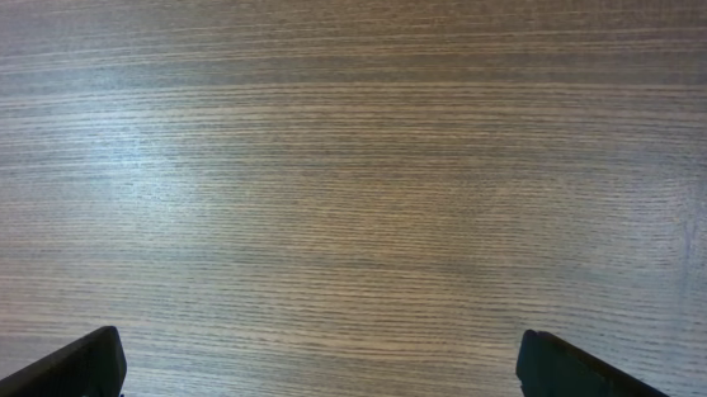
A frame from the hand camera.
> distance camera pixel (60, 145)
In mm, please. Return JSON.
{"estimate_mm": 237}
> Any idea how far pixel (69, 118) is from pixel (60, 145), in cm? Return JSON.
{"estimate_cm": 1.7}
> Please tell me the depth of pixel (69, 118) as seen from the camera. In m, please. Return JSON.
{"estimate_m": 0.236}
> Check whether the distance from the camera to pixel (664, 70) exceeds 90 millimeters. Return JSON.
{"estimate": true}
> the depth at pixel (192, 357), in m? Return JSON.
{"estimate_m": 0.239}
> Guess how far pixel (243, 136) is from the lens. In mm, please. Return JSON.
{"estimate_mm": 227}
